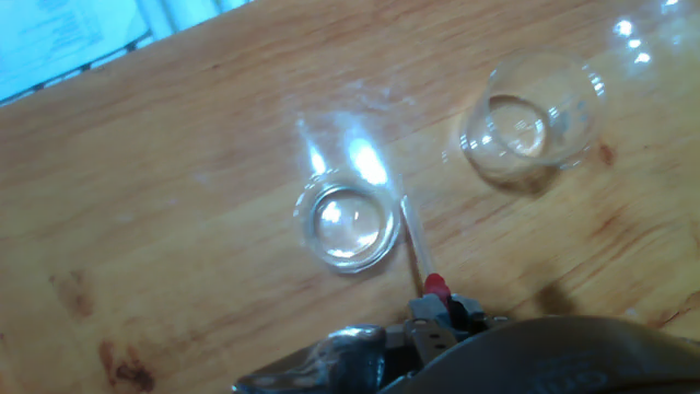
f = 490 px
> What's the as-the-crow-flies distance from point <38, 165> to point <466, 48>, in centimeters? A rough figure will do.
Roughly 39 cm.
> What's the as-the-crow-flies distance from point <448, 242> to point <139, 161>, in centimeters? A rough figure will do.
Roughly 28 cm.
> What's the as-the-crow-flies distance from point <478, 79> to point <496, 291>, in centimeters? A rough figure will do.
Roughly 18 cm.
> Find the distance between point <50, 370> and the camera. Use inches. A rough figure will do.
Its depth is about 17 in.
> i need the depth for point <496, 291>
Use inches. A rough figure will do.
17 in.
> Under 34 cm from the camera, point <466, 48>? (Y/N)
N
